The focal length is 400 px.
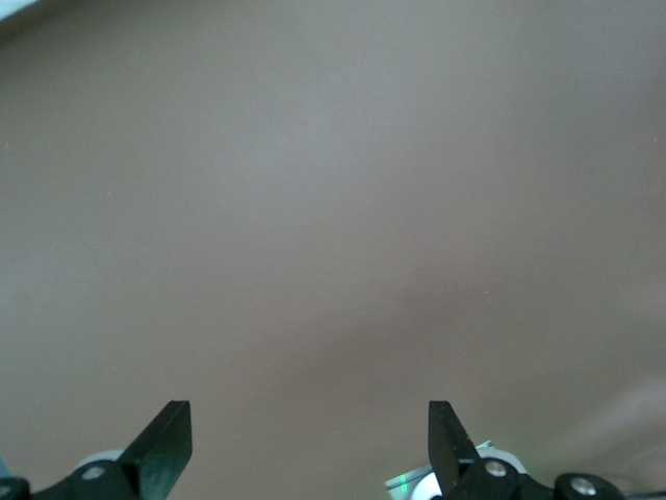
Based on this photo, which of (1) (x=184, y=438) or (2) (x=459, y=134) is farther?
(2) (x=459, y=134)

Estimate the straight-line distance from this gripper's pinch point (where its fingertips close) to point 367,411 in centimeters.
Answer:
55.3

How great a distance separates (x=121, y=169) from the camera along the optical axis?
62.3 centimetres

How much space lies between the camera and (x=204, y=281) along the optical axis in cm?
64.7

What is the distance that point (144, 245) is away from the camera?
0.639 m

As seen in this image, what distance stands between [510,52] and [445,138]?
6.07 inches

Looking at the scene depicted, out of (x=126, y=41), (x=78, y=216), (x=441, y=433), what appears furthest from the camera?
(x=78, y=216)

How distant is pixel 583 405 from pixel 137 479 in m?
0.754

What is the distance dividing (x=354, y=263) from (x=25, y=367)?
1.892 feet

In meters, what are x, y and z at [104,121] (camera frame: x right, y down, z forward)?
(-0.355, -0.204, 0.612)

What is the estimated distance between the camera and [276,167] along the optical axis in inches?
24.42

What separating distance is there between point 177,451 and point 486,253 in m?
0.582

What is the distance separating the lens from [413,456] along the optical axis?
2.253ft

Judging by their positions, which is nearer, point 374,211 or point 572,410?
point 374,211

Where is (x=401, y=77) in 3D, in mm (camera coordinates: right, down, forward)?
(97, -264, 600)

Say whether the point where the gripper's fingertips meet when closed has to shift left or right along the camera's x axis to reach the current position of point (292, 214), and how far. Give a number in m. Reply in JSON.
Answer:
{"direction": "left", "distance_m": 0.057}

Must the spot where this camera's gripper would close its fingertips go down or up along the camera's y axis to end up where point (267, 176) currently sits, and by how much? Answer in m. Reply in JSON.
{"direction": "up", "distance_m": 0.182}

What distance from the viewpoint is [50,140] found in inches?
24.30

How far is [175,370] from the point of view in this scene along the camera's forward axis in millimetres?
668

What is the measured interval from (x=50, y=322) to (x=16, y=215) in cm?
18.0

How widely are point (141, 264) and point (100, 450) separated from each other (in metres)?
0.339

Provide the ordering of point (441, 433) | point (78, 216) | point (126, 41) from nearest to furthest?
point (441, 433), point (126, 41), point (78, 216)

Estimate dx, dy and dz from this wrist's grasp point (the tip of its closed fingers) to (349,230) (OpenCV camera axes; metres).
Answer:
(0.031, -0.100, 0.469)

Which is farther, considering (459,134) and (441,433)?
(459,134)

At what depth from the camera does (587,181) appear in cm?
61.9

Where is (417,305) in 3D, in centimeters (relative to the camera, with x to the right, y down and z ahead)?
(13.1, 8.2, 64.9)

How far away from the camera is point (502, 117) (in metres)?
0.607
